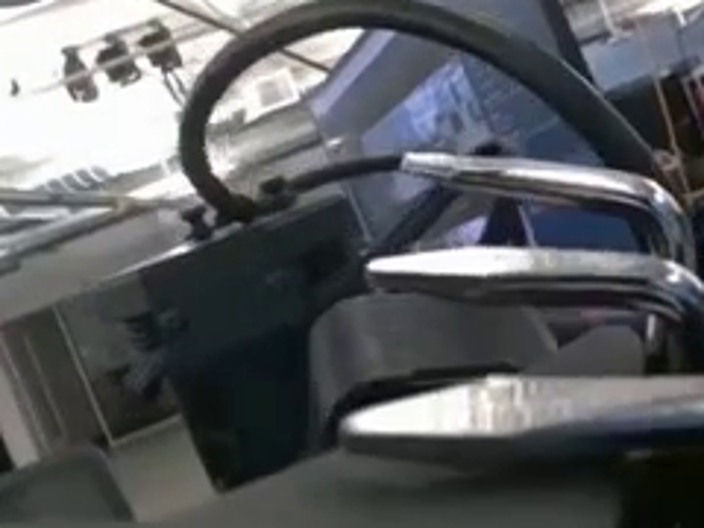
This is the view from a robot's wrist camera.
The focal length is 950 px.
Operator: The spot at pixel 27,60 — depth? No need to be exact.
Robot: 496 centimeters.
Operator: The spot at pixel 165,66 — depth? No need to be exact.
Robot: 504 centimeters.
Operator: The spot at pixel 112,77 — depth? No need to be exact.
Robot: 502 centimeters.
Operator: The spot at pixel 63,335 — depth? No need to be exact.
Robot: 504 centimeters.
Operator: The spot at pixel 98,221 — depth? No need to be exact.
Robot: 508 centimeters.
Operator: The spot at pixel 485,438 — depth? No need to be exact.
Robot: 6 centimeters.
